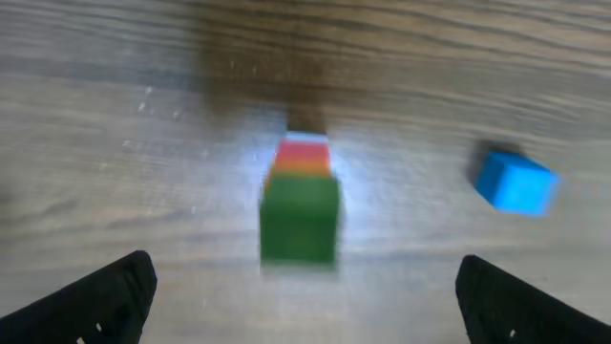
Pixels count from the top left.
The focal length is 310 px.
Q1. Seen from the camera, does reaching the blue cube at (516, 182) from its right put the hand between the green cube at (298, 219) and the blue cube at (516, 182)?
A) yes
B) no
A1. B) no

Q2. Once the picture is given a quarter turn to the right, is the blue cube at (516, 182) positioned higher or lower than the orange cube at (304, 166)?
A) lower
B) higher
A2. A) lower

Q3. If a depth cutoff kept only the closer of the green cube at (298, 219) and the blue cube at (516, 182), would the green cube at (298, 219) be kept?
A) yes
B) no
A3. A) yes

